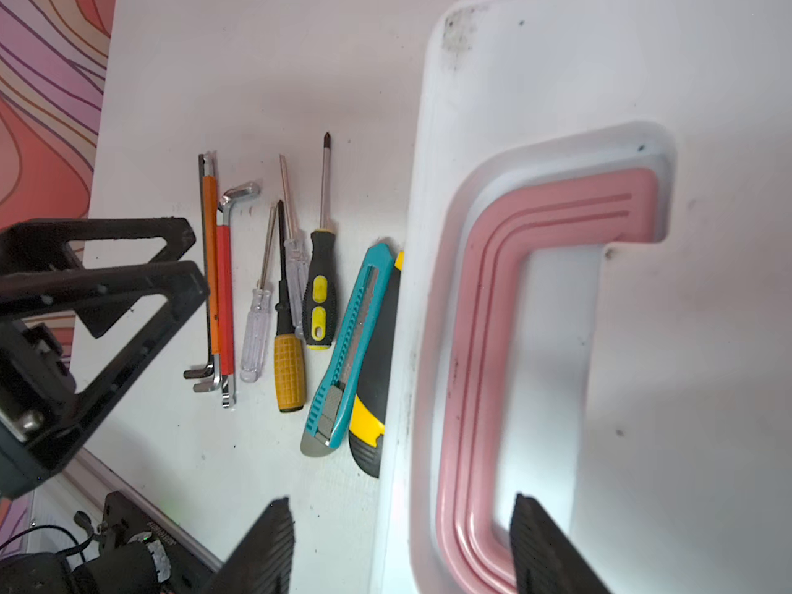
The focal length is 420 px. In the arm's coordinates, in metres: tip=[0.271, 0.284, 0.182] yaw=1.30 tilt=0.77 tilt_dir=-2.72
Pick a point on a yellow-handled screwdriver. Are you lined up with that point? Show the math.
Yellow-handled screwdriver: pixel (289, 349)
Going straight down, the gripper lands at: (544, 403)
Error right in the image ≈ -0.185 m
Error up in the image ≈ 0.026 m
Image right, in the arm's axes = (cos(yaw), sin(yaw)) = (cos(1.30), sin(1.30)) = (0.267, 0.964)
Image up, in the arm's axes = (-sin(yaw), cos(yaw)) = (-0.964, 0.267)
Move = error right × image right + error up × image up = -0.185 × (0.267, 0.964) + 0.026 × (-0.964, 0.267) = (-0.074, -0.171) m
New position = tip + move = (0.271, 0.284) + (-0.074, -0.171) = (0.197, 0.113) m
Length of the move = √((-0.074)² + (-0.171)²) = 0.186 m
Lined up (within 0.02 m)? 0.186 ≥ 0.02, so no
